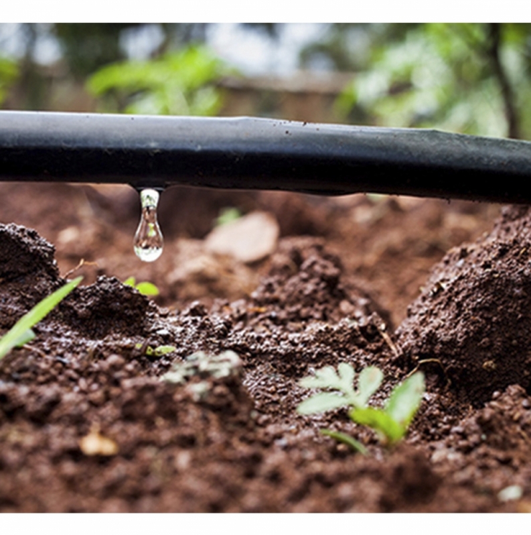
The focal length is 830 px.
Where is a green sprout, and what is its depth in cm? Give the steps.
Location: (358, 400)
Endpoints: (299, 384), (416, 412)
Span in the image = √((416 - 299)² + (412 - 384)²) = 120 px
Real span ≈ 2.3 cm
Distance from the camera = focal length · real span / span in the image = 830 · 2.3 / 120 = 15.9 cm
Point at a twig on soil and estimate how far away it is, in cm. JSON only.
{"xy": [79, 266], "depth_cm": 19.0}
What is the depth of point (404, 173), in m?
0.186
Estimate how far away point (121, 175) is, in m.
0.183
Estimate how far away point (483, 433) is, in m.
0.162
